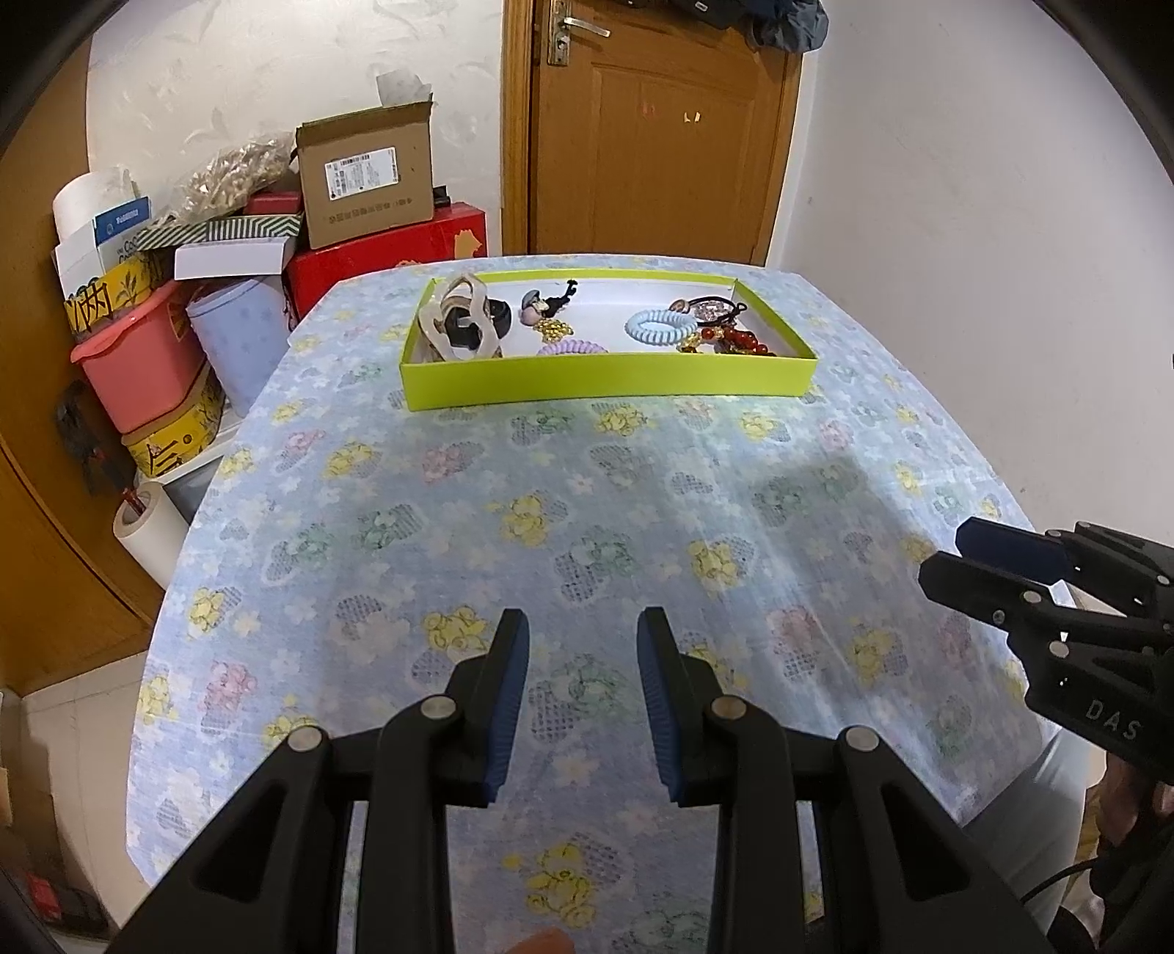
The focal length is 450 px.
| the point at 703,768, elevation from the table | 0.09 metres |
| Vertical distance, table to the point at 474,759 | 0.08 metres |
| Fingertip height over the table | 0.04 metres |
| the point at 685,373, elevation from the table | 0.02 metres |
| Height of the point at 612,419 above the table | 0.00 metres |
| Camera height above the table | 0.16 metres |
